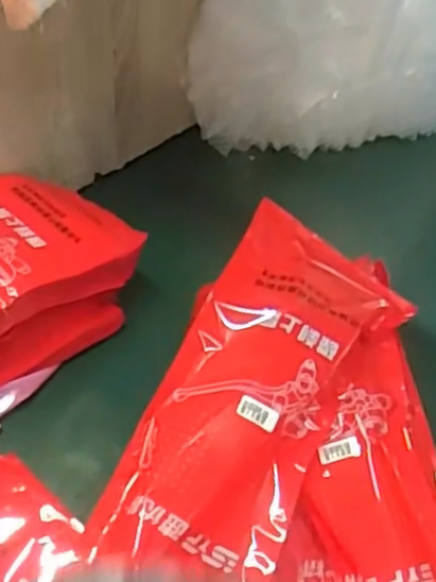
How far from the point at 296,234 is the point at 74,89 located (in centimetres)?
27.3

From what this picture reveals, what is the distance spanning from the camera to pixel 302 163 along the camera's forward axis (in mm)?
920

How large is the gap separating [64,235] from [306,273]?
224 millimetres

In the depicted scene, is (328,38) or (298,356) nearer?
(298,356)

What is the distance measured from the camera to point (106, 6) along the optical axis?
2.140 ft

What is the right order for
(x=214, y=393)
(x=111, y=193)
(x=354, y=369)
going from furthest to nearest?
(x=111, y=193) → (x=354, y=369) → (x=214, y=393)

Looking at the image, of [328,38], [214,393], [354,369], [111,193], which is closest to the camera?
[214,393]

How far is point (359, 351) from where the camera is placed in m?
0.613

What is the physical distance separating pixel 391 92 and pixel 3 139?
0.427m

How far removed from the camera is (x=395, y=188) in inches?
37.32

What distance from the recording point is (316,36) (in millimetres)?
790

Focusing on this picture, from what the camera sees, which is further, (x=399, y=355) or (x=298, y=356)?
(x=399, y=355)

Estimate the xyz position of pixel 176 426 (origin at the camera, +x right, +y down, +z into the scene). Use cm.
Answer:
(-3.1, 10.2, 55.4)

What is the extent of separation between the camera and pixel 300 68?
812 mm

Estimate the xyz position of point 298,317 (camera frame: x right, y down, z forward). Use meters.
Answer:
(0.062, 0.021, 0.595)

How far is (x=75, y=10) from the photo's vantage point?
2.084 ft

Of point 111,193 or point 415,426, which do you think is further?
point 111,193

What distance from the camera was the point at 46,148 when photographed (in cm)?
80.9

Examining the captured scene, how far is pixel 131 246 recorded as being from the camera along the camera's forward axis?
67.7cm

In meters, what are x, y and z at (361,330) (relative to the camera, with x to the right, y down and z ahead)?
(0.114, 0.033, 0.613)

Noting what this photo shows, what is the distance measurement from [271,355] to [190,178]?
0.381 metres

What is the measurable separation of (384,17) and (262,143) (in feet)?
0.625
